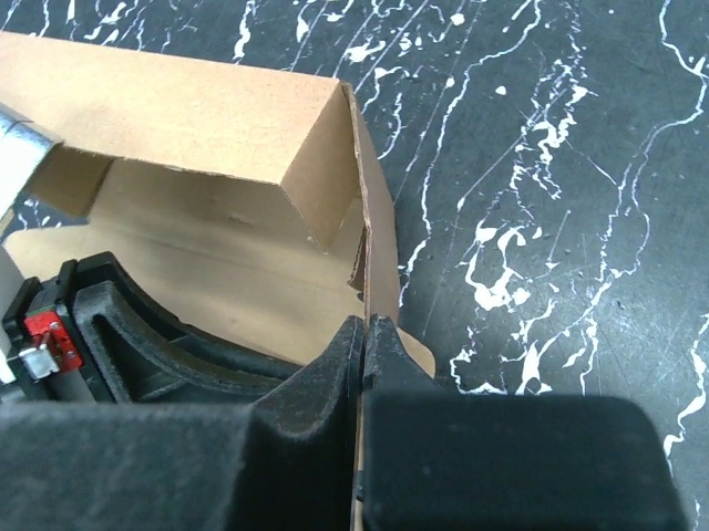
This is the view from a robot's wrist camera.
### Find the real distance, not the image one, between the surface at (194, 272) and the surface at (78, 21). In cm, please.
Approx. 22.3 cm.

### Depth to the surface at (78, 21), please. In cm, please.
Approx. 34.5 cm.

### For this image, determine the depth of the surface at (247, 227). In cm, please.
Approx. 25.4 cm.

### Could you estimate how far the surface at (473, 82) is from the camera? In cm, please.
Approx. 24.1 cm.

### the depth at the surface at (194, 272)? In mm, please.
Approx. 253 mm.

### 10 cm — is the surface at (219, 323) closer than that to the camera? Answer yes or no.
No.

